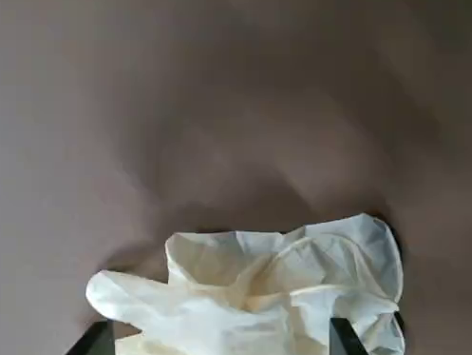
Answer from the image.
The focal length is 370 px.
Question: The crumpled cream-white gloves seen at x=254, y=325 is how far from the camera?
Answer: 6.0 in

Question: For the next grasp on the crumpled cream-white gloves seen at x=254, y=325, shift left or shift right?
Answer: right

